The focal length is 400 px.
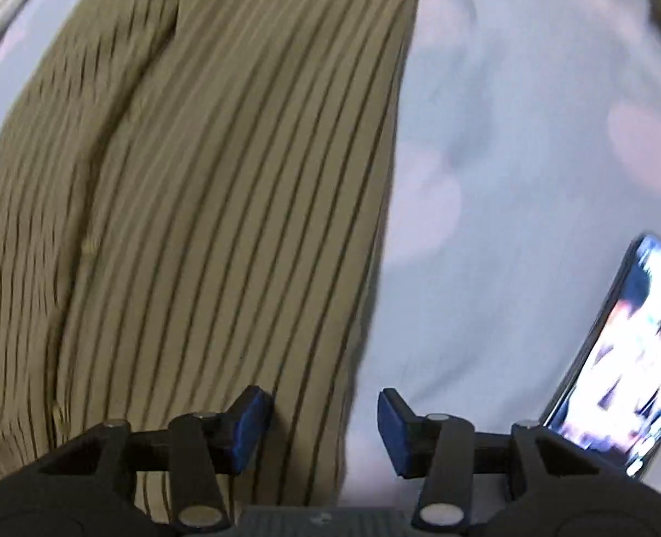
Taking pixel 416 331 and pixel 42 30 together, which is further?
pixel 42 30

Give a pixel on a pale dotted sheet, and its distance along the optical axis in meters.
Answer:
(522, 161), 0.213 meters

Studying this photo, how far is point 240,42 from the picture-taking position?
9.54 inches

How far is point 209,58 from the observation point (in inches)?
9.47

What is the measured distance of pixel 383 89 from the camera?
8.72 inches

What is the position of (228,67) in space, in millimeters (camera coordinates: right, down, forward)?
(-65, -131, 236)

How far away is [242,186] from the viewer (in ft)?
0.690

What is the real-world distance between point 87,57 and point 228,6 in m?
0.114

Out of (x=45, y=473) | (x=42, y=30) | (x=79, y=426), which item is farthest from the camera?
(x=42, y=30)

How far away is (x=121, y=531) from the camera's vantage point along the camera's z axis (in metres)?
0.045

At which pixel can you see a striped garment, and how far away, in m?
[198,194], 0.212 m

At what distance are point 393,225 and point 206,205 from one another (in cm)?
9.9

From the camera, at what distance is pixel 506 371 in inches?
7.13

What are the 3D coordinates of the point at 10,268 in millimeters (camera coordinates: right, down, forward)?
(-214, -5, 212)

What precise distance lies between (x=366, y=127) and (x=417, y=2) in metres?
0.141

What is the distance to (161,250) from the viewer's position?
0.205 meters

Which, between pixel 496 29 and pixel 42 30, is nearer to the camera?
pixel 496 29

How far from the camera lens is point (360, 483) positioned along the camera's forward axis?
17.5cm

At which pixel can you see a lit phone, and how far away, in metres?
[631,364], 0.166 metres

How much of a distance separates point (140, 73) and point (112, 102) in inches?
1.18
